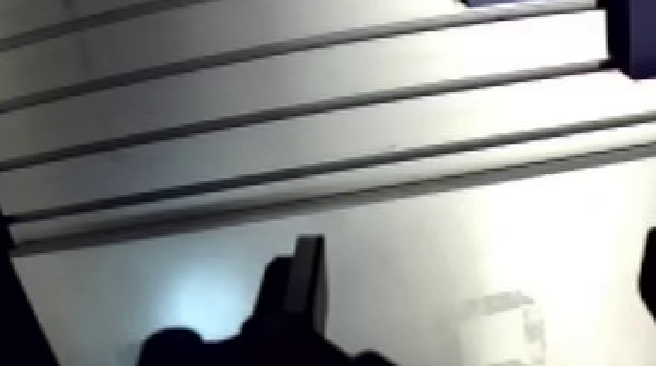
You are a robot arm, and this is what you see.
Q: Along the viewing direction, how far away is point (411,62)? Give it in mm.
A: It's about 480 mm away.
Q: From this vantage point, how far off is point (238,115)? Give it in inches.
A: 19.8 in.
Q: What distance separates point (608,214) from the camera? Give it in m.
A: Depth: 0.522 m.
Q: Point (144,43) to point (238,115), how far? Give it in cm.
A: Best guess: 9.2 cm.
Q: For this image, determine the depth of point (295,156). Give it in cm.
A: I'd estimate 51.1 cm.
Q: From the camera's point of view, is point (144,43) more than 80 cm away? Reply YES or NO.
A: NO.
